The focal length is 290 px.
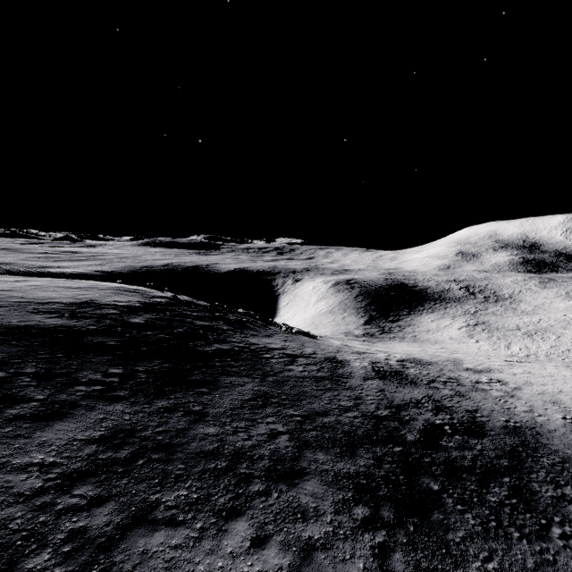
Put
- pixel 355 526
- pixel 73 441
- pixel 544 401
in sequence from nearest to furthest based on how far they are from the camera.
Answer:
1. pixel 355 526
2. pixel 73 441
3. pixel 544 401

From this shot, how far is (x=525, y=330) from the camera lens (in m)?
53.2

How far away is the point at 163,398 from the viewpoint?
39.1 feet

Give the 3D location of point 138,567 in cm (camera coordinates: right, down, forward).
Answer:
(-311, 593, 602)

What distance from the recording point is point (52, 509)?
6.75 meters

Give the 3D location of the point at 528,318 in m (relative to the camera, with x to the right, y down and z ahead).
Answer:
(50.69, 6.82, 59.75)

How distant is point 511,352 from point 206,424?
49655 mm

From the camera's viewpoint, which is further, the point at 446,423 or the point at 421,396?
the point at 421,396

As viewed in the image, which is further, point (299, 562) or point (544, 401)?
point (544, 401)

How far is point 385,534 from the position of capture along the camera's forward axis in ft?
26.7

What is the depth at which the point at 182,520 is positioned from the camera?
723 centimetres

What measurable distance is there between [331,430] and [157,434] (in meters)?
6.97

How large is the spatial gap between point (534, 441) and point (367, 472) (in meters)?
10.6

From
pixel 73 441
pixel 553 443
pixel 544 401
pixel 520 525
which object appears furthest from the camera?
pixel 544 401

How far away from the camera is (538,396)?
20.1m

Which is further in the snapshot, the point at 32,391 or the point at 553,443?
the point at 553,443

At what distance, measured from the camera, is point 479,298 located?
3044 inches

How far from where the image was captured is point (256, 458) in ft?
32.4

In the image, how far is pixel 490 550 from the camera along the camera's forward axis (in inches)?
329

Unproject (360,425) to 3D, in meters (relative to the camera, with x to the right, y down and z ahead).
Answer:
(3.47, 6.50, 13.30)

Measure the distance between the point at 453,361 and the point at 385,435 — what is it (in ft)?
68.6

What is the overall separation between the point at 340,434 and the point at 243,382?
5373 millimetres

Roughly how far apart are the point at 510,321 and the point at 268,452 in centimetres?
6819
